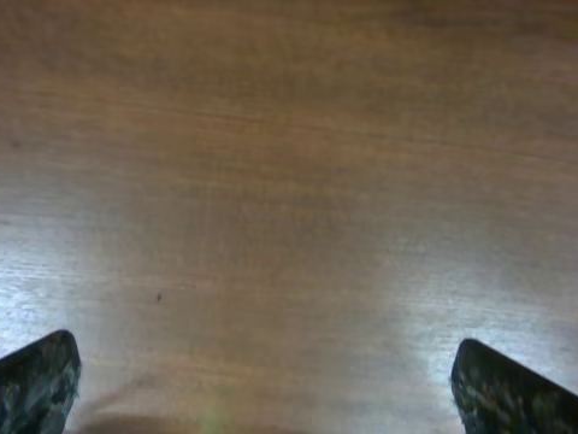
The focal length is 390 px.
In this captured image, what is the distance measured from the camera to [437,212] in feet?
0.788

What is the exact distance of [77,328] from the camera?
0.257m

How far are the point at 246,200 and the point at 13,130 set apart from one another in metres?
0.140

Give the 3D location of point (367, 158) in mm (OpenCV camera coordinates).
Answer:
(46, -34, 229)

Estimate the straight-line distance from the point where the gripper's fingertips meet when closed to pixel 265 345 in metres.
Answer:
0.178

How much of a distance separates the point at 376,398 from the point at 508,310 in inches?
4.28

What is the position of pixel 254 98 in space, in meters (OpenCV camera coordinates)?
(-0.019, -0.066, 0.217)

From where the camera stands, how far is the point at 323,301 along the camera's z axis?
25.6 cm

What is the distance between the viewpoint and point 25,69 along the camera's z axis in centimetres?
20.9

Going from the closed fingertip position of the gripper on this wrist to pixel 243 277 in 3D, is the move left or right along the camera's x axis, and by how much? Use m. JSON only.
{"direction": "left", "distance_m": 0.025}

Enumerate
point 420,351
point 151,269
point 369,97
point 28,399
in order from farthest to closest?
point 420,351, point 151,269, point 369,97, point 28,399

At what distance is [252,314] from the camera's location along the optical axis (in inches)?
10.13

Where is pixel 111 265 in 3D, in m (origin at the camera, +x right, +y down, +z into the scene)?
(-0.113, 0.031, 0.244)

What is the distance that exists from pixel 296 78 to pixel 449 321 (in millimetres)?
184

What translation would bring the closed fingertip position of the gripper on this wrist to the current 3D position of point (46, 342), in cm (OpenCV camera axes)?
(-4.6, -0.8, -1.6)

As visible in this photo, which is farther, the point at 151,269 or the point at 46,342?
the point at 151,269

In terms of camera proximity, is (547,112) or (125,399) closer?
(547,112)

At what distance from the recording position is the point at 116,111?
0.711 ft

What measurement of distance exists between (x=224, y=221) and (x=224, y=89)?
3.01 inches

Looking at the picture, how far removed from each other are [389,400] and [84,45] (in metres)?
0.299

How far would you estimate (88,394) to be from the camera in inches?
10.79

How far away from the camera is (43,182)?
0.746 ft

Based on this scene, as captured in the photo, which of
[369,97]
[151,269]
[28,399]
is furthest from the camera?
[151,269]

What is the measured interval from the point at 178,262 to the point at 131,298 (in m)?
0.042

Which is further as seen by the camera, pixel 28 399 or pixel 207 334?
pixel 207 334

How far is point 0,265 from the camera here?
0.795 feet

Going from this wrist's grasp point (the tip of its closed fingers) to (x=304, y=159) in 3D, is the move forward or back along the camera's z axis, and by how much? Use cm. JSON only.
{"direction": "forward", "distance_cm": 13.3}
